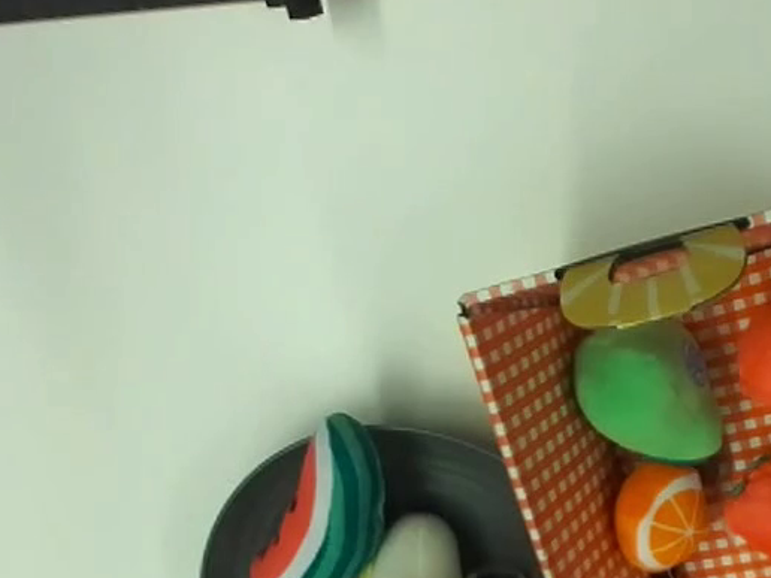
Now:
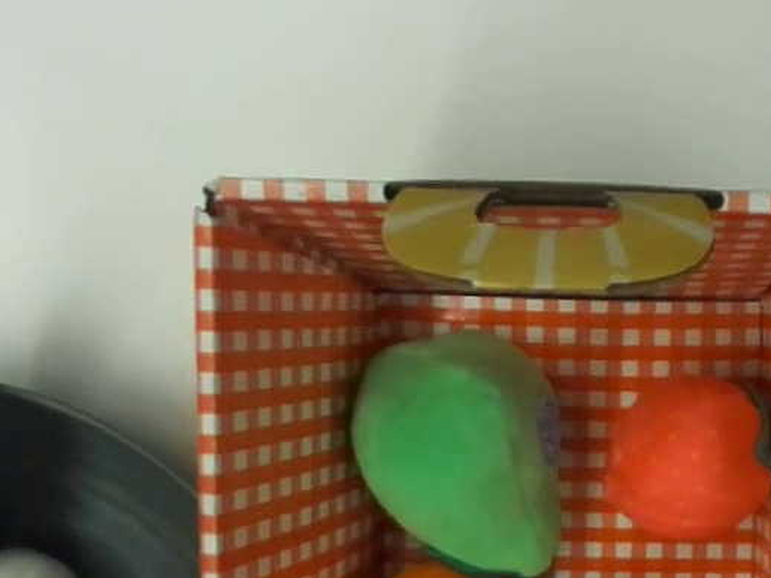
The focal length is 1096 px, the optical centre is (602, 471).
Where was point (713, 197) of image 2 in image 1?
[742, 222]
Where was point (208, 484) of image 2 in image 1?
[509, 462]
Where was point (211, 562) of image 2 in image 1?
[524, 503]
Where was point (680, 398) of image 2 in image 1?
[770, 324]
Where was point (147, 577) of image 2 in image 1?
[482, 510]
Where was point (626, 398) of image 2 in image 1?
[742, 323]
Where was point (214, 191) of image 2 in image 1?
[464, 303]
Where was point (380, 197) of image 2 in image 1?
[554, 279]
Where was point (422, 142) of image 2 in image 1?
[564, 201]
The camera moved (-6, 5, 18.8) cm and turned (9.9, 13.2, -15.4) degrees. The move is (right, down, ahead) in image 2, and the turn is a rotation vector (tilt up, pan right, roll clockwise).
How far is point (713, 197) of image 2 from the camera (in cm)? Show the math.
Match in image 1: (742, 222)
Lens distortion: small
Corrected for the turn = (742, 222) rotated by (-9.9, -13.2, 15.4) degrees = (525, 426)
Shift in y = 426 − 197 = 229 px
Pixels from centre = 426 − 471 = -45 px
Depth = (focal length × move down − pixels from centre × move ahead) ÷ shift = (1096 × 5 − (-45) × 18.8) ÷ 229 = (5480 − (-846)) ÷ 229 = 6326 ÷ 229 = 27.6 cm
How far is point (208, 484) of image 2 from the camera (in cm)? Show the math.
Match in image 1: (509, 462)
Lens distortion: small
Corrected for the turn = (509, 462) rotated by (-9.9, -13.2, 15.4) degrees = (224, 594)
Shift in y = 594 − 484 = 110 px
Pixels from centre = 594 − 471 = 123 px
Depth = (focal length × move down − pixels from centre × move ahead) ÷ shift = (1096 × 5 − 123 × 18.8) ÷ 110 = (5480 − 2312.4) ÷ 110 = 3167.6 ÷ 110 = 28.8 cm
